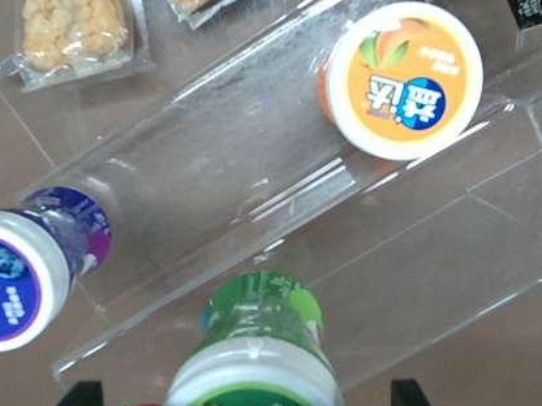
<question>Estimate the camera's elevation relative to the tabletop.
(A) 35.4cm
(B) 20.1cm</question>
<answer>(A) 35.4cm</answer>
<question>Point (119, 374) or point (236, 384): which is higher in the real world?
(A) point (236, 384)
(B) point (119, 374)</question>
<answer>(A) point (236, 384)</answer>
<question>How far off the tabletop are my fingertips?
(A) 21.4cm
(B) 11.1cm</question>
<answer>(A) 21.4cm</answer>
